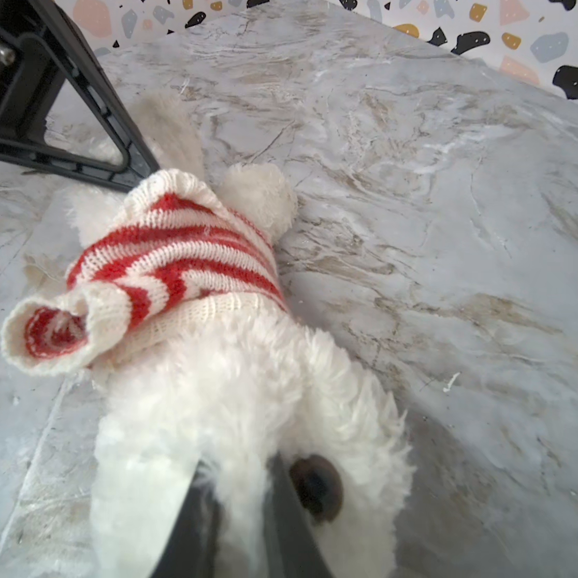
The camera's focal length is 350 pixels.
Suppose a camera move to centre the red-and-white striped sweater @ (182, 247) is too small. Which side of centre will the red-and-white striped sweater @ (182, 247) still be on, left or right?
left

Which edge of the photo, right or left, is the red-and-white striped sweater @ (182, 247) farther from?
right

